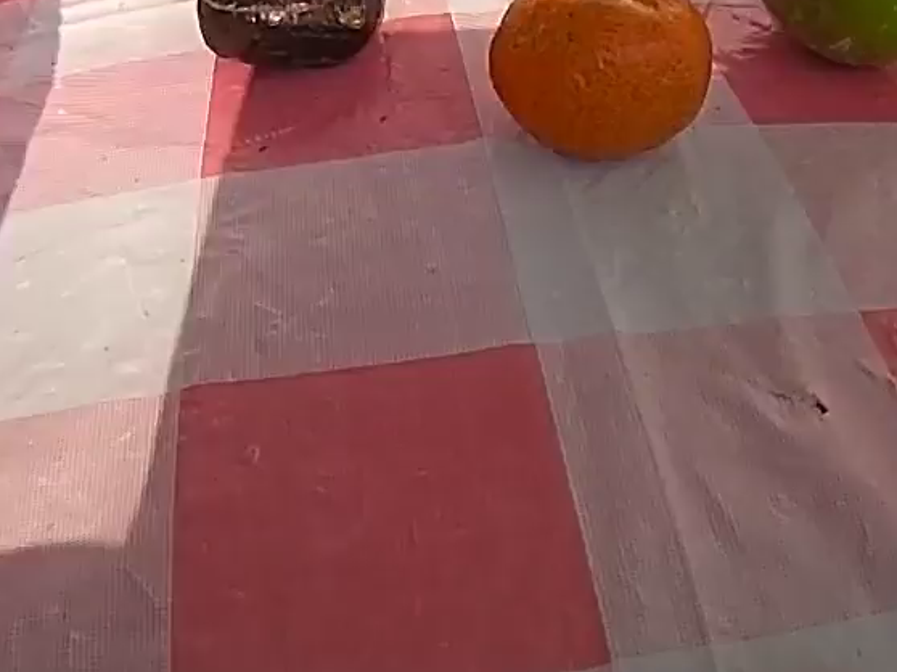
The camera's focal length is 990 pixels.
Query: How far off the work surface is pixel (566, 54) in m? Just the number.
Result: 0.024
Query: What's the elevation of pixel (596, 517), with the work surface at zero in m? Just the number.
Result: 0.000
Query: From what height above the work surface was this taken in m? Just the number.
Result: 0.114
